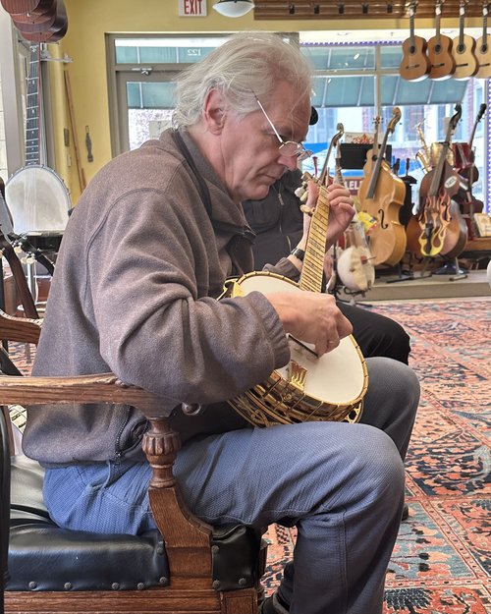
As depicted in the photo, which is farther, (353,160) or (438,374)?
(353,160)

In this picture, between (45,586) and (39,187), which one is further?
(39,187)

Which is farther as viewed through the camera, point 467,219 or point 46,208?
point 467,219

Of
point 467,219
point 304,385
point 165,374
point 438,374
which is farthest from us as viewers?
point 467,219

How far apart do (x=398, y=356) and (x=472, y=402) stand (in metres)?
1.18

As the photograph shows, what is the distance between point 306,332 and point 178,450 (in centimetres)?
27

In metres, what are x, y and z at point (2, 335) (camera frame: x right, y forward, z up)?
(-0.52, 1.57, -0.06)

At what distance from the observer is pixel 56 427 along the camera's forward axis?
122 cm

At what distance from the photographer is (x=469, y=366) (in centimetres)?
404

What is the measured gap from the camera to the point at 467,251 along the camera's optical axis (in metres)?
7.97

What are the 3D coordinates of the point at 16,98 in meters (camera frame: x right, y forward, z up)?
(-1.63, 5.27, 1.48)

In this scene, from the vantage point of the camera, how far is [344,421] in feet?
4.16

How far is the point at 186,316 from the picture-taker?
1019mm

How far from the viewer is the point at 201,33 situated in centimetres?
852

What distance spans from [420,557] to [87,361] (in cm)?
124

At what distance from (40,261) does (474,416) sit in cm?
197

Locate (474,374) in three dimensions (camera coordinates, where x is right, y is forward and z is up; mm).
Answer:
(1196, 3867, -354)

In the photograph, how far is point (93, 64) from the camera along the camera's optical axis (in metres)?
8.39

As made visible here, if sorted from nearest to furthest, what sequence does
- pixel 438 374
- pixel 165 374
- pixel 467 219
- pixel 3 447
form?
pixel 3 447, pixel 165 374, pixel 438 374, pixel 467 219

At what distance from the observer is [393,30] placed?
869 cm

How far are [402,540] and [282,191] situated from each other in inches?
52.4

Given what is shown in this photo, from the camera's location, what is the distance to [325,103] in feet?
30.3

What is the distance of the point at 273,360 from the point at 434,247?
6.38 meters
